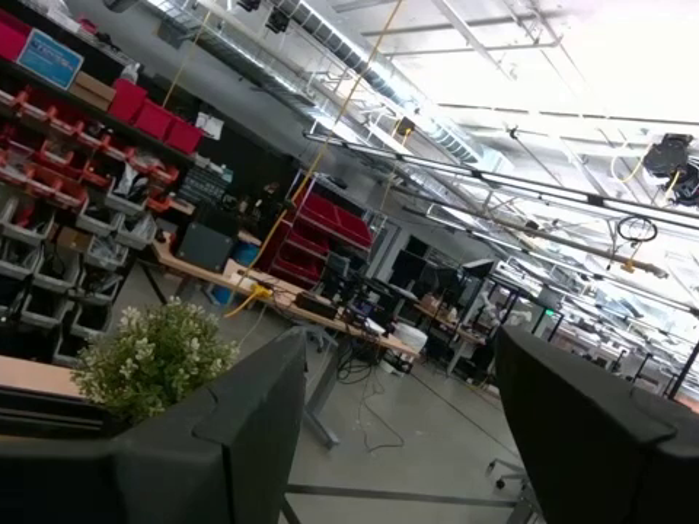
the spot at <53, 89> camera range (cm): 175
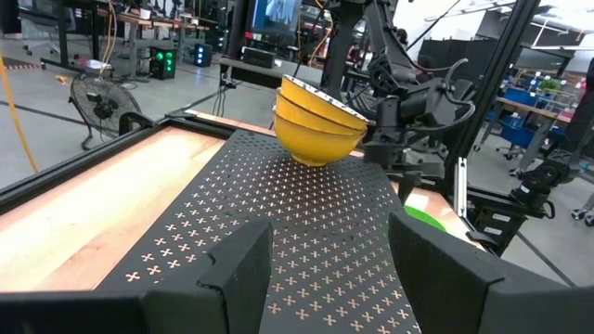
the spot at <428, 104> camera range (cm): 46
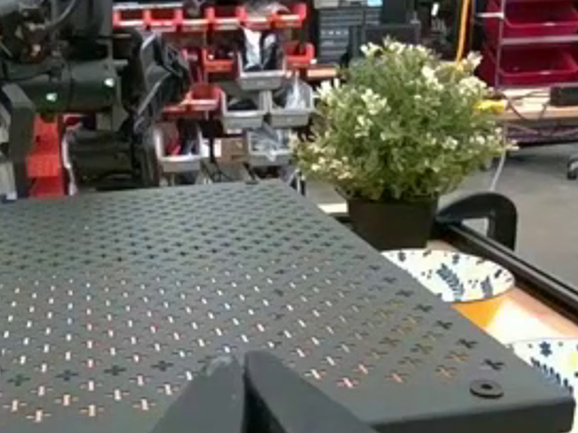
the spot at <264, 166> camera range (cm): 237
